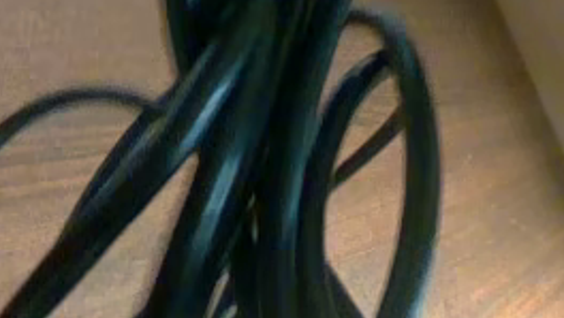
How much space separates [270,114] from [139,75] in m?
0.392

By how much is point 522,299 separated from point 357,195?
255 mm

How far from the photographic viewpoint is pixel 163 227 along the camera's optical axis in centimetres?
44.1

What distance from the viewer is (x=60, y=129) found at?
0.420 m

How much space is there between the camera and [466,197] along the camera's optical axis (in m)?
0.709

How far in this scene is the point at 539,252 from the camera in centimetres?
77.2

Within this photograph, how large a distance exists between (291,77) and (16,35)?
1.203 feet

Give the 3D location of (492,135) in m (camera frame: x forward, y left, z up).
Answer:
(0.803, -0.247, 0.027)

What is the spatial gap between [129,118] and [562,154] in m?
0.680

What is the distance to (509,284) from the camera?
0.698 metres

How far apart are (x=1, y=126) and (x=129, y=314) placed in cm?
12.5

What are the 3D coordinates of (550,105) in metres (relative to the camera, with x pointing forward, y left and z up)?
(0.952, -0.375, 0.074)

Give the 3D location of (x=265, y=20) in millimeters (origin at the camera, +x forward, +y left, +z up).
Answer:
(98, 2, 19)

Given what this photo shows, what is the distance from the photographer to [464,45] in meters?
0.844

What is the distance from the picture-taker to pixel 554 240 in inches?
32.04

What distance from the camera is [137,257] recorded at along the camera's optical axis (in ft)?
1.368

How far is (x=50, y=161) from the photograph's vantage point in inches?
16.00
